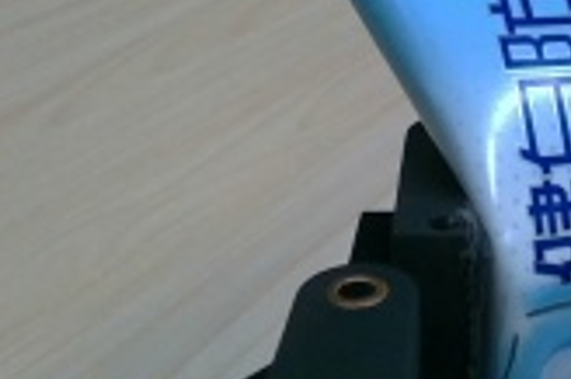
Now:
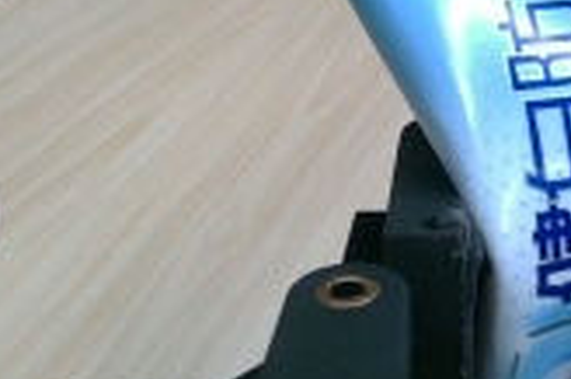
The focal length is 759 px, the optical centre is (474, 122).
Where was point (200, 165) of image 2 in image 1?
out of view
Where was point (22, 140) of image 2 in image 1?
out of view
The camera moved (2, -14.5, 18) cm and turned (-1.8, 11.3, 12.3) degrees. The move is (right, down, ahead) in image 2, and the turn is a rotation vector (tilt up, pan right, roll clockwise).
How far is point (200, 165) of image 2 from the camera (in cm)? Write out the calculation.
Same point in image 1: out of view, so can't triangulate
Estimated depth: about 29.1 cm
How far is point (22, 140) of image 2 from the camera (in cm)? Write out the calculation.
Same point in image 1: out of view, so can't triangulate
Estimated depth: about 28.6 cm
